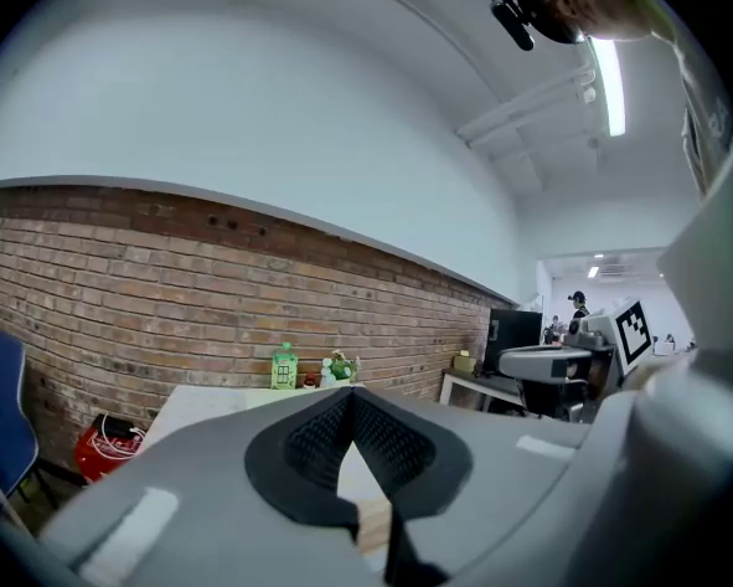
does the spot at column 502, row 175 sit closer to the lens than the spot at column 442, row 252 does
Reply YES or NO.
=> NO
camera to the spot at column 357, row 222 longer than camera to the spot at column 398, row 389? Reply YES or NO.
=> NO
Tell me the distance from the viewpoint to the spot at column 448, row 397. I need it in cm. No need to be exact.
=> Estimated at 124 centimeters.
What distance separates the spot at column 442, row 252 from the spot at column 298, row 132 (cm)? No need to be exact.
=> I get 94 centimeters.
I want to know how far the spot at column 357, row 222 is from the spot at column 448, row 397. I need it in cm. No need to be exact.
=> About 134 centimeters apart.
